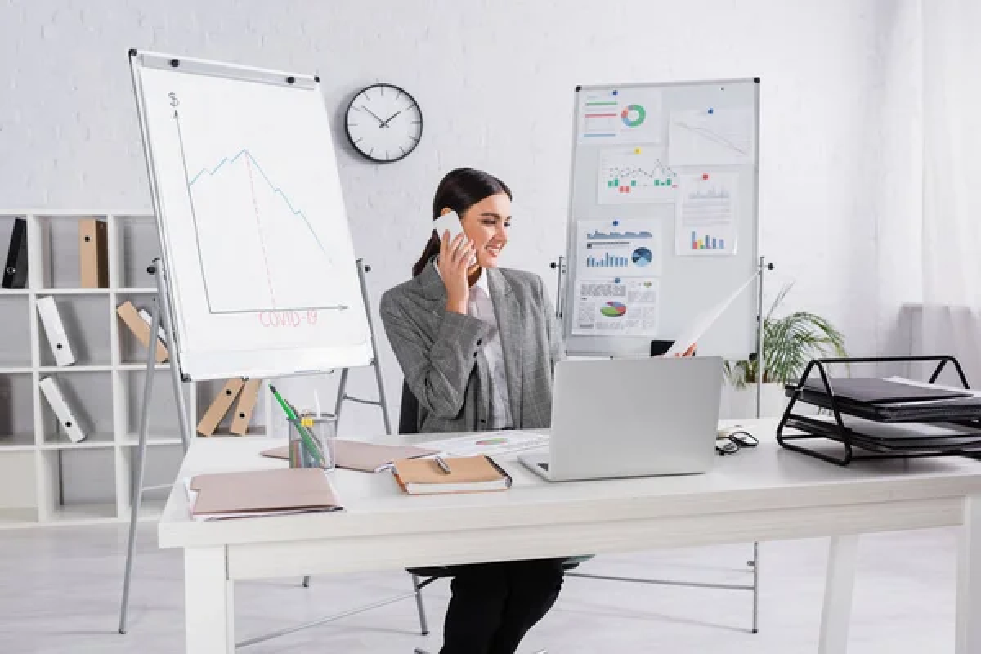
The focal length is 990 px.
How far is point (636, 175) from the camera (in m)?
2.891
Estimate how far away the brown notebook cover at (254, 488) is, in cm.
132.5
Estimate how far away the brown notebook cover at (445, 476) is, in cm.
138.1
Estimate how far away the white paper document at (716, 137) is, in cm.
286.1
